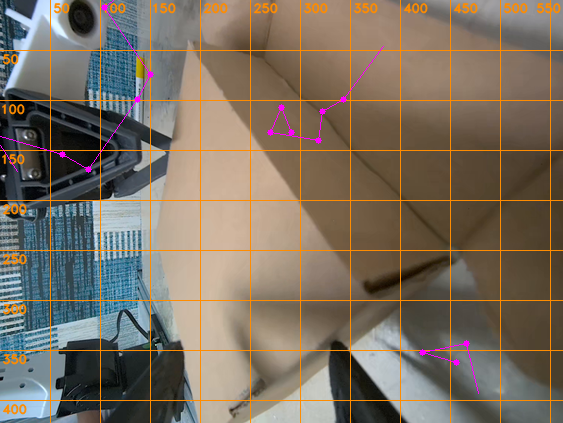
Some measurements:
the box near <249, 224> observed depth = 4 in
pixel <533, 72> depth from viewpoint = 3 in
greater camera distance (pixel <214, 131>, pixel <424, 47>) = Pixel <214, 131>
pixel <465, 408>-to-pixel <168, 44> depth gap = 10 in
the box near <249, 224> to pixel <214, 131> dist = 2 in
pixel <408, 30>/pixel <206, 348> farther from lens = Pixel <206, 348>
